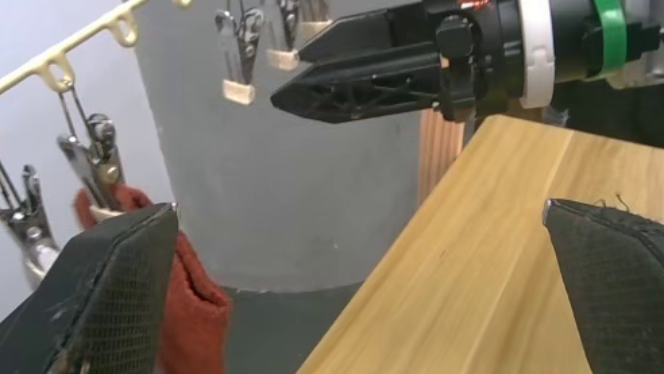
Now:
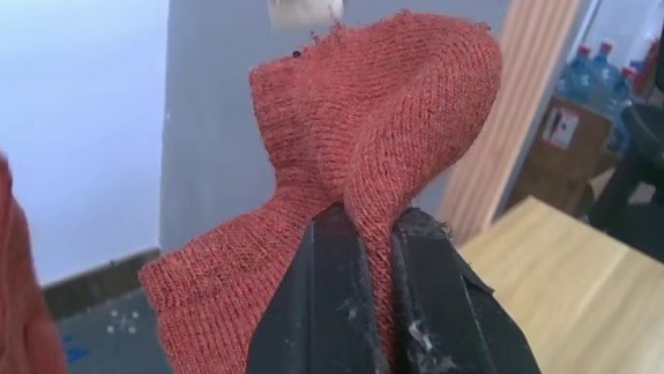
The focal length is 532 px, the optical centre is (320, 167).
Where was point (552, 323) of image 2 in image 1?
[526, 208]
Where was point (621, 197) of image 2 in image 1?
hidden
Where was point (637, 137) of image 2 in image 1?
hidden
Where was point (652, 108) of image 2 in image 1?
out of view
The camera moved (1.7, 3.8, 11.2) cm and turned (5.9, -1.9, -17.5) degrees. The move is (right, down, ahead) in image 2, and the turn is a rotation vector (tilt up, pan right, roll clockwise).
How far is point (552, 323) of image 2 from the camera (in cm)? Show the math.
In image 1: (526, 208)
Lens distortion: small
Corrected for the turn = (526, 208) rotated by (-5.9, 1.9, 17.5) degrees = (519, 329)
Parallax in x = 519 - 552 = -33 px
Pixels from centre = 519 - 320 = 199 px
Depth = (focal length * move right - pixels from centre * move ahead) / parallax = (532 * 1.7 - 199 * 11.2) / (-33) = (904.4 - 2228.8) / (-33) = -1324.4 / (-33) = 40.1 cm
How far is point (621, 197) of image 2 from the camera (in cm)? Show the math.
In image 1: hidden, so can't triangulate
Estimated depth ≈ 98.2 cm
